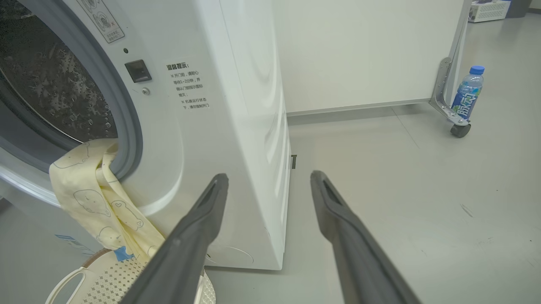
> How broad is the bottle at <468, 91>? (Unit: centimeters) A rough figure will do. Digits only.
7
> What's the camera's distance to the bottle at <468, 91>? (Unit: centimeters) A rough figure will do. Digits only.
71
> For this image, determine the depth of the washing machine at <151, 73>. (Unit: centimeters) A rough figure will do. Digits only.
22
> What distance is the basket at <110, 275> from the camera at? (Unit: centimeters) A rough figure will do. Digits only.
47
